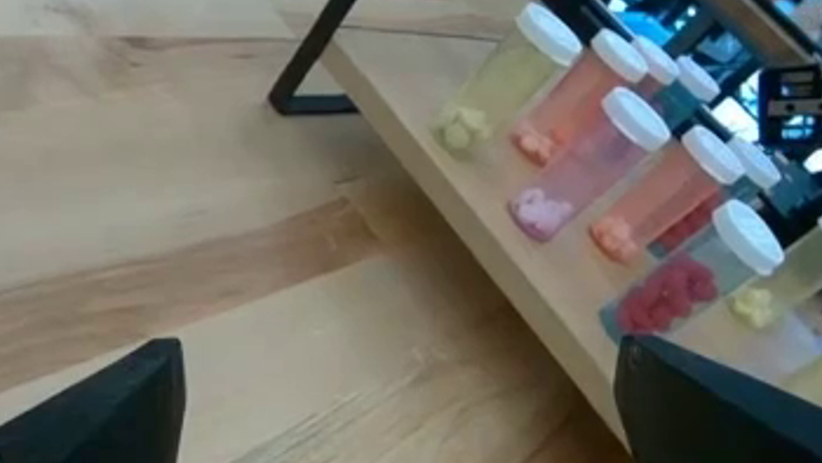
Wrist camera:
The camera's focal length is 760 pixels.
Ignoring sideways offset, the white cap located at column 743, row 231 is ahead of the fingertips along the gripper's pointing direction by 0.14 meters.
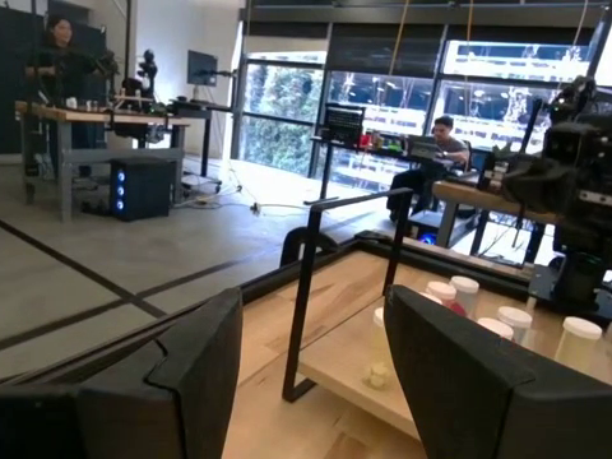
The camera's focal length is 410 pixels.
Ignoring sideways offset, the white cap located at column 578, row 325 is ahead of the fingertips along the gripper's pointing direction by 0.21 meters.
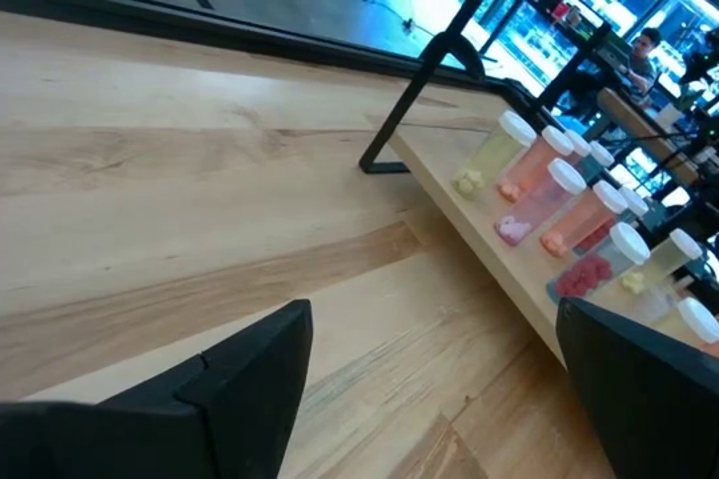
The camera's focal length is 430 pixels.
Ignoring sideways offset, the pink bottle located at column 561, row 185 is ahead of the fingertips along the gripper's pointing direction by 0.17 meters.
